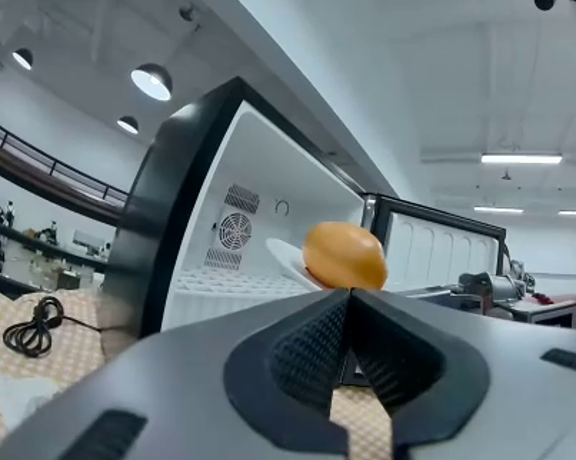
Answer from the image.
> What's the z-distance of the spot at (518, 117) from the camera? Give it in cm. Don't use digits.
One hundred seventy centimetres.
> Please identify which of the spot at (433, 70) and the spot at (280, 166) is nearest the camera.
The spot at (280, 166).
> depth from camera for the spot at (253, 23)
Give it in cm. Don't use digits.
Ninety-two centimetres.
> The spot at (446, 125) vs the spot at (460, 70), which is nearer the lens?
The spot at (460, 70).
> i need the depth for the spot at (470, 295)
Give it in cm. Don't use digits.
Seventeen centimetres.
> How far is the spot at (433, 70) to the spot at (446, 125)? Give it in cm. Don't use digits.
One hundred eleven centimetres.
